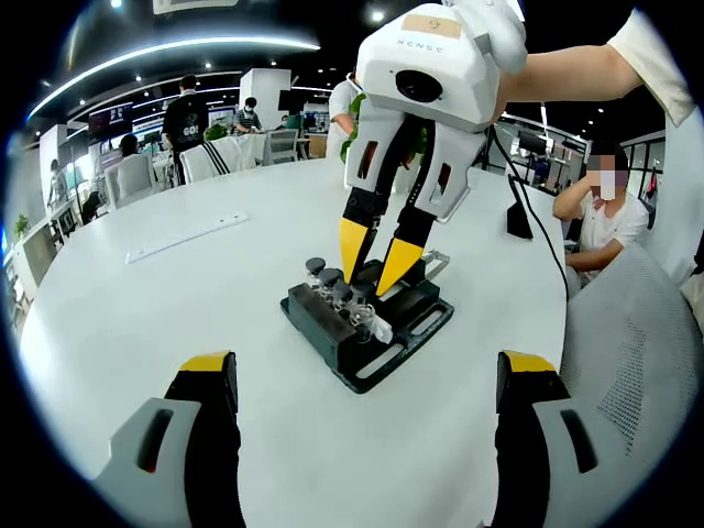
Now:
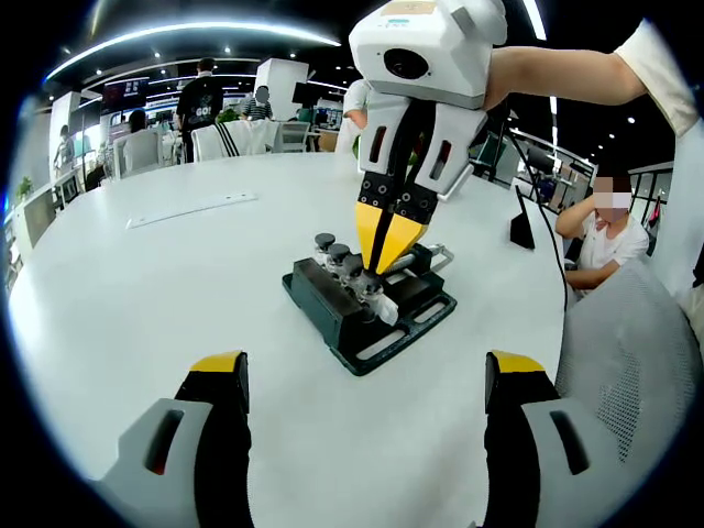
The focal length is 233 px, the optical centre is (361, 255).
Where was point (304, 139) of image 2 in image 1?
[294, 145]
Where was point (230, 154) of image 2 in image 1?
[221, 172]
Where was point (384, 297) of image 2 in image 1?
[377, 318]
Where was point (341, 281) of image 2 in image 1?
[334, 305]
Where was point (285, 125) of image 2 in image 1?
[273, 134]
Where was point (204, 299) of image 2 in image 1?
[208, 331]
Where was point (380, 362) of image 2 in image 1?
[380, 378]
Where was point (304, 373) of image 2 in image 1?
[308, 395]
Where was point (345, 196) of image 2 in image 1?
[336, 203]
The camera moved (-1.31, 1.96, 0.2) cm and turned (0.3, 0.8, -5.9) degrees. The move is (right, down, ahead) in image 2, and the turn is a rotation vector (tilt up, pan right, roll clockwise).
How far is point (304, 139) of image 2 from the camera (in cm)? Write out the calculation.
In image 1: (294, 145)
Lens distortion: too large to triangulate
Depth ≈ 279.8 cm
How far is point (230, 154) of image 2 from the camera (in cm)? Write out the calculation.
In image 1: (221, 172)
Lens distortion: too large to triangulate
Depth ≈ 85.6 cm
